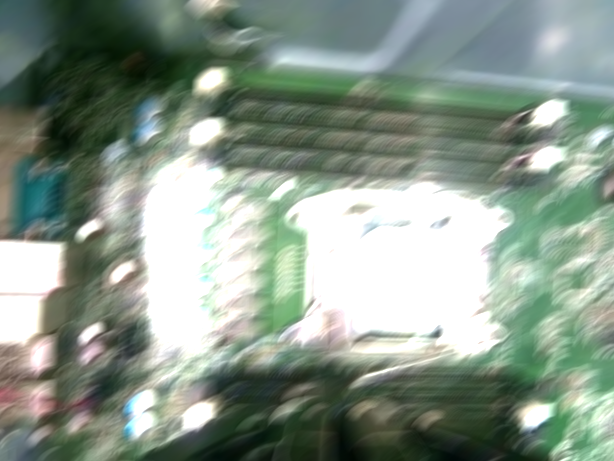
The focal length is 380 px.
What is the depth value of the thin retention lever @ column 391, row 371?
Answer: About 180 millimetres
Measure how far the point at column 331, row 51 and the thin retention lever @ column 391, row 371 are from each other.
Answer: About 148 millimetres
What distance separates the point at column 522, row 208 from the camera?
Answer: About 188 millimetres
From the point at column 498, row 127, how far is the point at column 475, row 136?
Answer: About 13 millimetres
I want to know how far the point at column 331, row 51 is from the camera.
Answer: About 164 millimetres
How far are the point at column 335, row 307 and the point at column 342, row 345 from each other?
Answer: About 18 millimetres
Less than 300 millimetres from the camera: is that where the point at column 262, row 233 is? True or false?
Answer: True
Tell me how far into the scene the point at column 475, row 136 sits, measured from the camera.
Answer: About 181 millimetres
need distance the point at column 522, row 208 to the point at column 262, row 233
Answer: About 129 millimetres
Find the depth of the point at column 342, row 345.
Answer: About 176 millimetres
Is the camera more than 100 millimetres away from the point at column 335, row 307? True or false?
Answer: True
